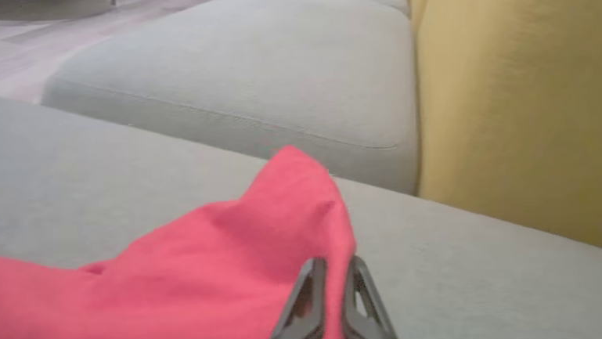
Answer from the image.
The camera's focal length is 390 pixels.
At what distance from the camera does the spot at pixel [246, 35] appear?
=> about 73.6 cm
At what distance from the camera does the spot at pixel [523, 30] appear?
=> about 37.8 cm
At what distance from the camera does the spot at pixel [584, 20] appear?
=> about 34.8 cm
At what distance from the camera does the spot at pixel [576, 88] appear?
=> about 36.8 cm
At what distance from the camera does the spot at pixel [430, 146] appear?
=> about 55.2 cm
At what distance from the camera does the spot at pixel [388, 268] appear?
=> about 24.7 cm
